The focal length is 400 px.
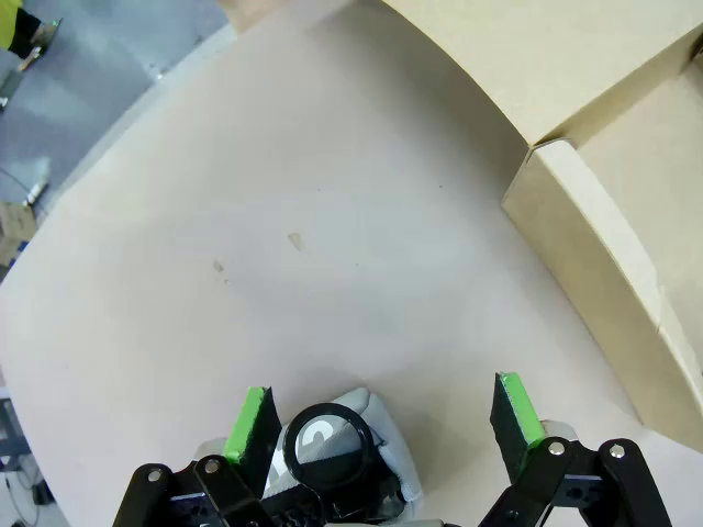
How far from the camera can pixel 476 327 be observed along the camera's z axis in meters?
0.23

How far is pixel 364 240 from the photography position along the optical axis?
0.828 feet

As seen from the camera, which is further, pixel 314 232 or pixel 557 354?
pixel 314 232

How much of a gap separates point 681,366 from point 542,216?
10.4cm

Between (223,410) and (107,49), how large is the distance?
5.832 ft

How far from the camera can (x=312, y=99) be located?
10.82 inches

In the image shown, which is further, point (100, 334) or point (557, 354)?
point (100, 334)

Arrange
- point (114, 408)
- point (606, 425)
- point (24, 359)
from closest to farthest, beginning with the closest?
1. point (606, 425)
2. point (114, 408)
3. point (24, 359)

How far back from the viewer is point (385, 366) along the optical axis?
239 mm

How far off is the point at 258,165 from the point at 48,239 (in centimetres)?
24.0

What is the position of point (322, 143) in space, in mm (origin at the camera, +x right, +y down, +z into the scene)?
(-21, -88, 268)

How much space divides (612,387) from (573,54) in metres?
0.20

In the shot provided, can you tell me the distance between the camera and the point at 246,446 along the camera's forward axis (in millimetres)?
102

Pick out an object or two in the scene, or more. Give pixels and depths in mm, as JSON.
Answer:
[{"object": "pale pouch", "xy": [379, 434], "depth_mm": 182}]

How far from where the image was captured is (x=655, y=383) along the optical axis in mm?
156

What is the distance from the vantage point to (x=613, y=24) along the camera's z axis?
0.508 ft

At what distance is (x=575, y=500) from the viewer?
0.270 ft

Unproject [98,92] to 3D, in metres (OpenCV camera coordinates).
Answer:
(-1.048, -0.731, 1.296)
